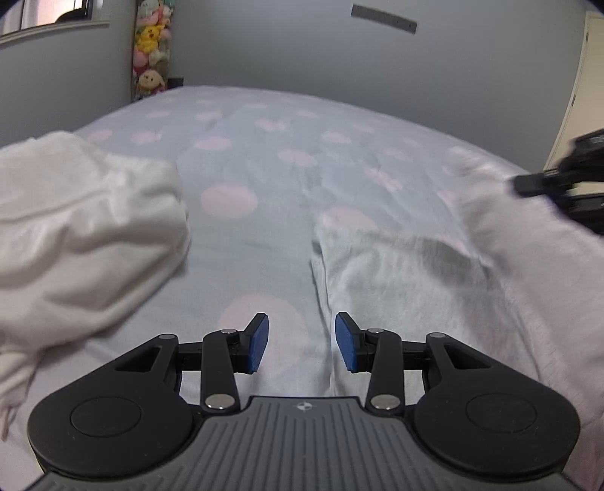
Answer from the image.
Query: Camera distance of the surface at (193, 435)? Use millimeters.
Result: roughly 48 millimeters
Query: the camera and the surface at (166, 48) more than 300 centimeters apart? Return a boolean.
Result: false
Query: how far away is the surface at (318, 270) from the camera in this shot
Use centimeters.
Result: roughly 26.5 centimeters
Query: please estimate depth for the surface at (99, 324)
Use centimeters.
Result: roughly 16.5 centimeters
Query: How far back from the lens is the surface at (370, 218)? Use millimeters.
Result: roughly 354 millimeters
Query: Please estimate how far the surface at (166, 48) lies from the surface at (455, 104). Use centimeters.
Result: roughly 196.4 centimeters
